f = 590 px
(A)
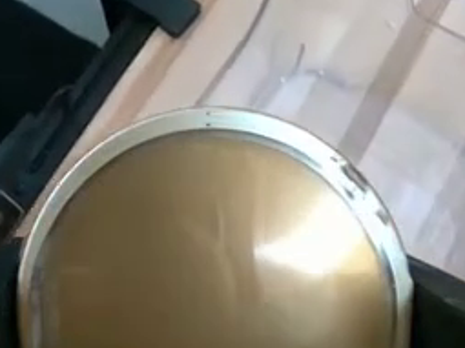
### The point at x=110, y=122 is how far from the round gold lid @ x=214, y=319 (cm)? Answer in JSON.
{"estimate_cm": 26.7}

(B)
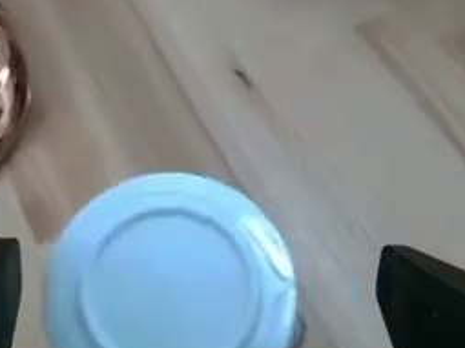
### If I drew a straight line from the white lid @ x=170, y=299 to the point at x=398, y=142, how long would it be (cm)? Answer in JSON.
{"estimate_cm": 15.3}

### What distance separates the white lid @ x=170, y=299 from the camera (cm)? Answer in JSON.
{"estimate_cm": 10.7}

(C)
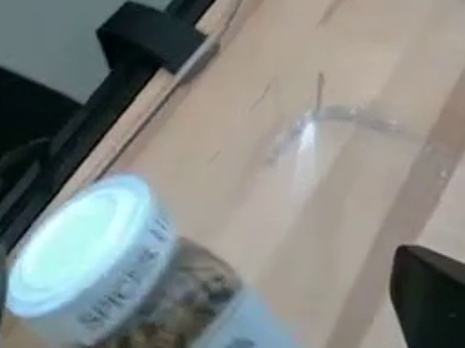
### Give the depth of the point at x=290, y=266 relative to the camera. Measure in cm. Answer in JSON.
{"estimate_cm": 24.0}

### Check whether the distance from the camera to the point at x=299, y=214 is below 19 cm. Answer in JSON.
{"estimate": false}

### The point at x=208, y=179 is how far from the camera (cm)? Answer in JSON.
{"estimate_cm": 26.3}

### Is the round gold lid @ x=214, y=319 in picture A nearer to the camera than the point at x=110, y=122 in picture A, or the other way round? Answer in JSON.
{"estimate": "round gold lid @ x=214, y=319 in picture A"}

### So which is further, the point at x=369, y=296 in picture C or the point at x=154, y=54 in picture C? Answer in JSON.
{"estimate": "point at x=154, y=54 in picture C"}

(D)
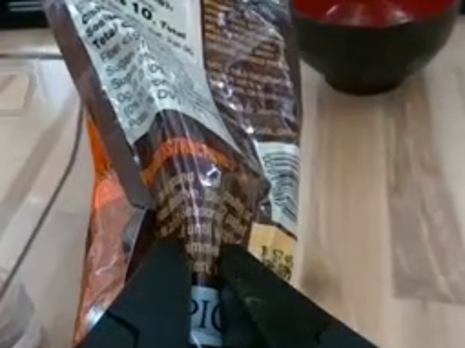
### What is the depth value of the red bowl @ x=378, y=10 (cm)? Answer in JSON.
{"estimate_cm": 44.7}

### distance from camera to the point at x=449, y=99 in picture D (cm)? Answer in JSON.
{"estimate_cm": 41.8}

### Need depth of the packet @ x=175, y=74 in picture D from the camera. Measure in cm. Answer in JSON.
{"estimate_cm": 12.6}

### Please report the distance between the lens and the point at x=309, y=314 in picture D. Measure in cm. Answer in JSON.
{"estimate_cm": 7.7}

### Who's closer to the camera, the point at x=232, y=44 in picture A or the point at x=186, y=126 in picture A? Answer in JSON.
{"estimate": "point at x=186, y=126 in picture A"}

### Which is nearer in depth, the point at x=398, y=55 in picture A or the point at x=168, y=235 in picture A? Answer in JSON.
{"estimate": "point at x=168, y=235 in picture A"}

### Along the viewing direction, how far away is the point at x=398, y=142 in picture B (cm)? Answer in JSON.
{"estimate_cm": 23.7}

